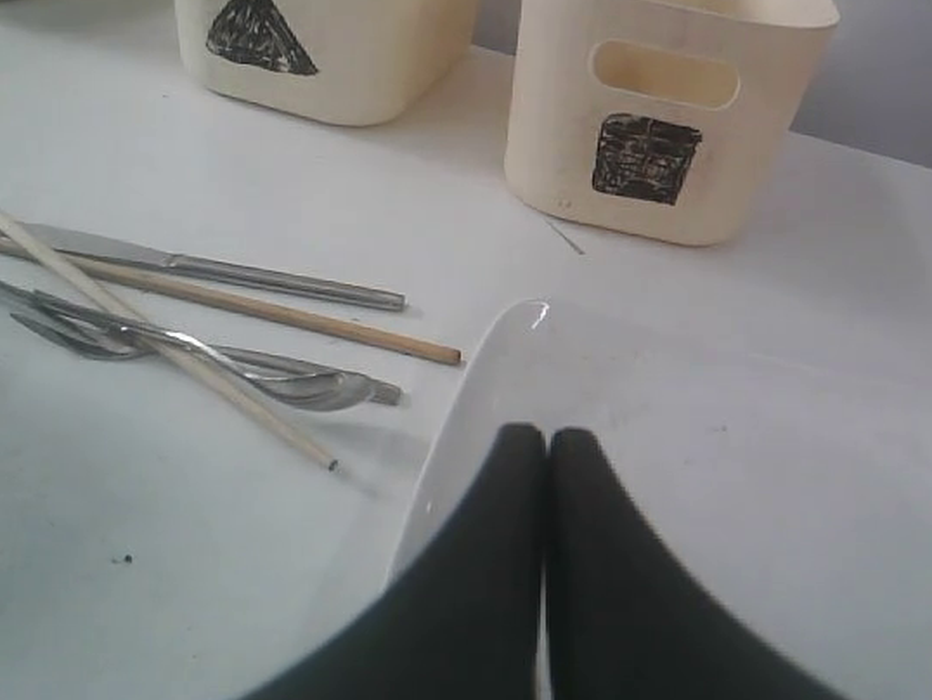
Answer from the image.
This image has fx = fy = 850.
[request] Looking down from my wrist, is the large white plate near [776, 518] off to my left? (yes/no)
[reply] No.
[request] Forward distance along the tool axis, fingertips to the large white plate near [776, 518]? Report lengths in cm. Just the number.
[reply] 19.0
